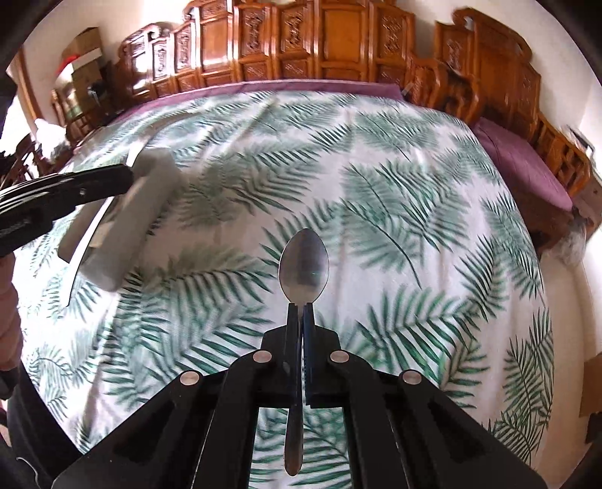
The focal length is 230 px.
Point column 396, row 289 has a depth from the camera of 19.3 centimetres.
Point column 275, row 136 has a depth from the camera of 34.8 centimetres.
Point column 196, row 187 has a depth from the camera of 28.6 centimetres.
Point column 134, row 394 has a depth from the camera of 14.3 centimetres.
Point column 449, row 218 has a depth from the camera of 23.6 centimetres.
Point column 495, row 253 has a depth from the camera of 20.6 centimetres.
